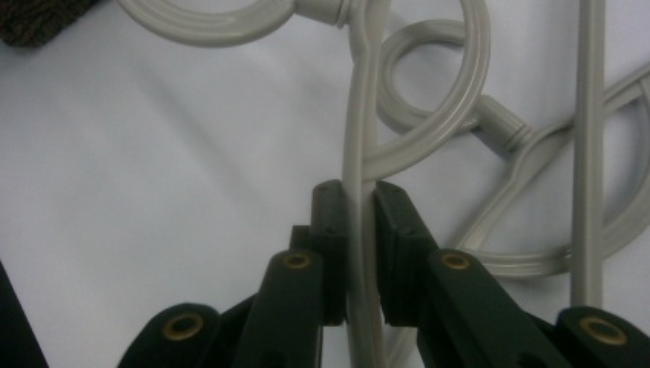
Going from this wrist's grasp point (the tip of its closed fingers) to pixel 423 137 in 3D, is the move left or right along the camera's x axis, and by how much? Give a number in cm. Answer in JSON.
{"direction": "right", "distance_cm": 2.0}

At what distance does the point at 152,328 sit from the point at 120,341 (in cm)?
12.3

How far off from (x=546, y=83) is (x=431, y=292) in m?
0.138

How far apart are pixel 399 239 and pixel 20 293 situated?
0.191m

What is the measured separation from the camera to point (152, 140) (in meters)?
0.174

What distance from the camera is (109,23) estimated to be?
0.200 meters

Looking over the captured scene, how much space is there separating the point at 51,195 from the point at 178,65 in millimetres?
96

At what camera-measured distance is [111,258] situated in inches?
6.30

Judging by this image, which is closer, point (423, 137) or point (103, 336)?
point (423, 137)

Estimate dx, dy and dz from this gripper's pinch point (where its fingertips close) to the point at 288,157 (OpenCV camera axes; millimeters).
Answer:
(-26, -22, 49)

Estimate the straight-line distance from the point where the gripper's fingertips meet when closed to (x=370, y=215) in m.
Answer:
0.022

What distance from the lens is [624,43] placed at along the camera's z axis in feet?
0.504

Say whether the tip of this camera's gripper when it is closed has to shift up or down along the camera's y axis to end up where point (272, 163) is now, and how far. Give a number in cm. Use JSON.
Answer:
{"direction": "up", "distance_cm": 1.9}

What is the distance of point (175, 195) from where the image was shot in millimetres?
164

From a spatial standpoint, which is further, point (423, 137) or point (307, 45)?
point (307, 45)

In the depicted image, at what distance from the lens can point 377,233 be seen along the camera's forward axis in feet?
0.289

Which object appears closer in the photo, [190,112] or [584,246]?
[584,246]

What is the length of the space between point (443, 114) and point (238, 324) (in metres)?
0.080

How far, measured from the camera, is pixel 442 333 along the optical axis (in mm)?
64

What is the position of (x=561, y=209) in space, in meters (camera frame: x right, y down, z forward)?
(0.099, 0.010, 0.138)

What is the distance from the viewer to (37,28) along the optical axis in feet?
0.634

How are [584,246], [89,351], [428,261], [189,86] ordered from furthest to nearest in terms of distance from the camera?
1. [189,86]
2. [89,351]
3. [584,246]
4. [428,261]

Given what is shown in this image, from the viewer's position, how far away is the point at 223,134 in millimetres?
169

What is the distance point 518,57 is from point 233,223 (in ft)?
0.517

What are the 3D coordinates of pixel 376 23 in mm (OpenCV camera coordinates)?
(16, -49, 100)

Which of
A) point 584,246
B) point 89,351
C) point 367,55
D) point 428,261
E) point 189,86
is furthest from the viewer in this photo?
point 189,86

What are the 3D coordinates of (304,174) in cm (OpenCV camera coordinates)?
(-0.9, -0.5, 15.8)
